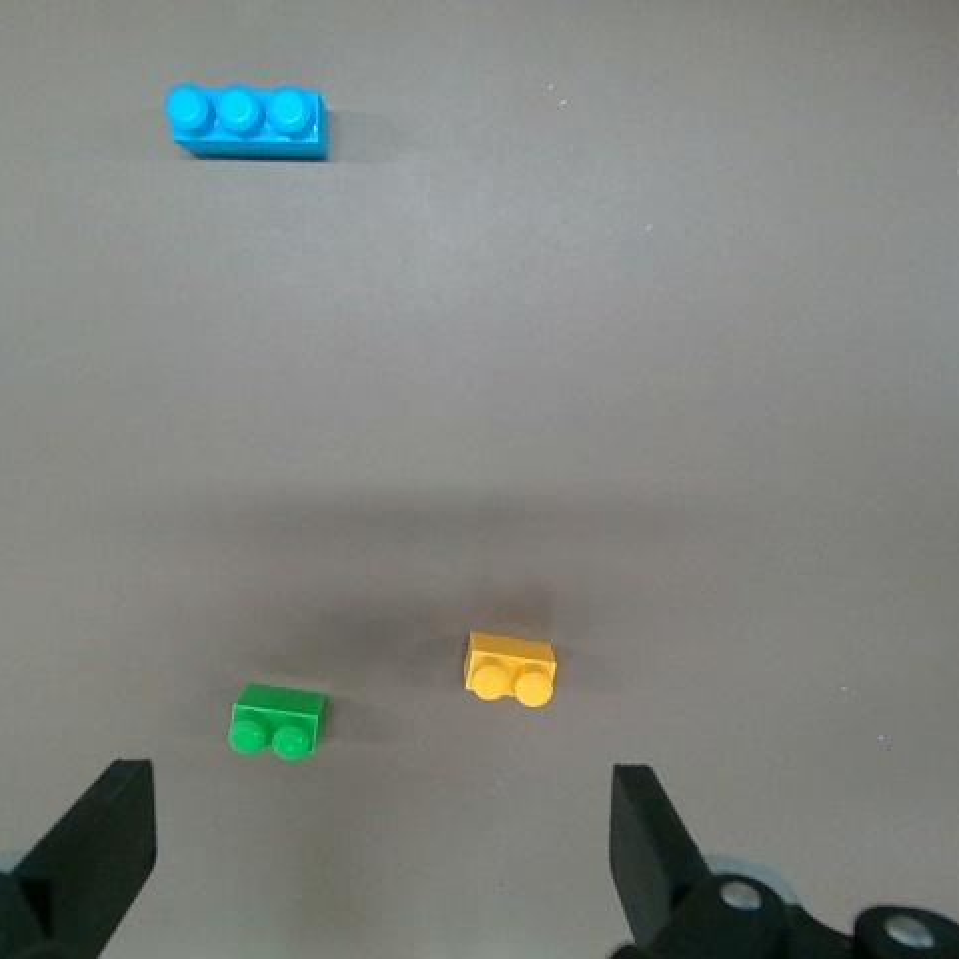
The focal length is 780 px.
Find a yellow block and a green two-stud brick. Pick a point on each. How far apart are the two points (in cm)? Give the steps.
Yellow block: pixel (510, 670), depth ≈ 55.5 cm
Green two-stud brick: pixel (280, 724), depth ≈ 55.9 cm
Difference across the image ≈ 17.1 cm
Depth difference = 55.9 - 55.5 = 0.4 cm
Total distance = √(difference across the image² + depth difference²) = √(17.1² + 0.4²) = 17.1 cm
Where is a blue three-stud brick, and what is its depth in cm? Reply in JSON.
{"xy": [246, 118], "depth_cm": 47.5}
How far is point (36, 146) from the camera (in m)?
0.52
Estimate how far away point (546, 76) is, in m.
0.52
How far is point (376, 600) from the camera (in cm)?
58.3
